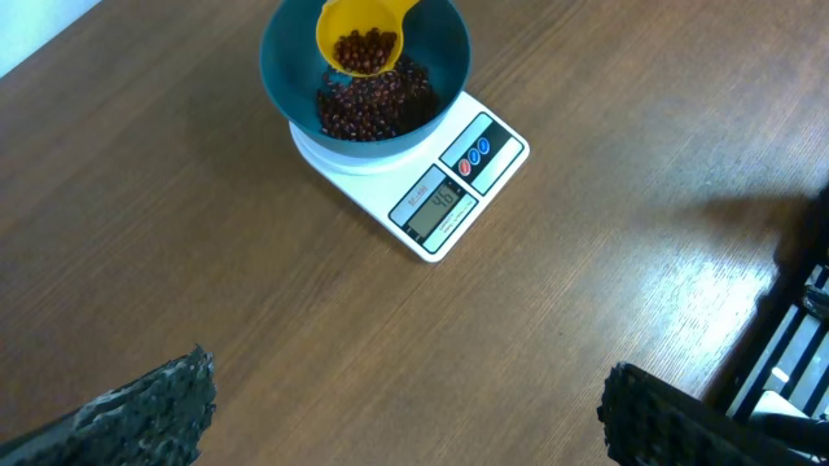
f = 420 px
Operator: Estimate the gripper-frame move that brings the fingertips to the bowl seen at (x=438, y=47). (Unit: cm)
Robot: right 2.1 cm, up 5.7 cm, forward 34.8 cm
Operator: Does the hand's line of travel pass the red button at a distance of 2.7 cm or less? Answer yes or no.
Robot: no
Operator: So is the scale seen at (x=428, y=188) left of the fingers, or right of them?
Robot: right
Operator: how far do the fingers have to go forward to get to the red button
(Unit: cm)
Robot: roughly 31.4 cm
Operator: In the approach direction, what's the distance between the fingertips and the scale in cm?
Robot: roughly 29.9 cm
